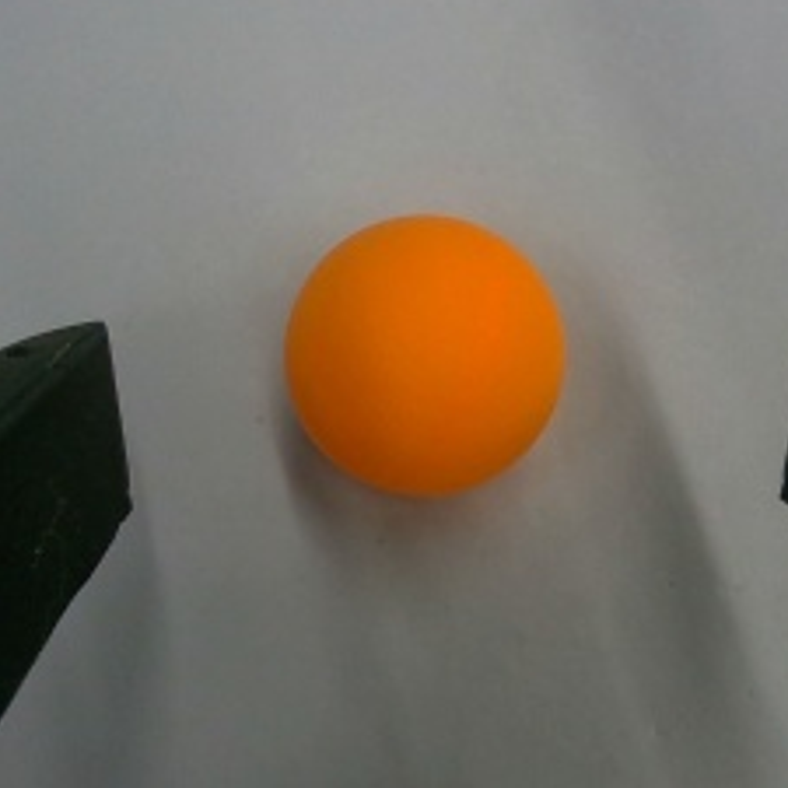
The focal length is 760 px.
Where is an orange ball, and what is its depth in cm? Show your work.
Position in the image: (425, 355)
Edge pixels: (362, 479), (486, 232)
Size in pixels = √((486 - 362)² + (479 - 232)²) = 276 px
Actual size ≈ 3.8 cm
Depth = focal length × actual size / size in pixels = 760 × 3.8 / 276 = 10.5 cm
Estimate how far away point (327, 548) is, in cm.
12.7
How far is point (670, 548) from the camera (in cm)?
12.6
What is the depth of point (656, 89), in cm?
14.2
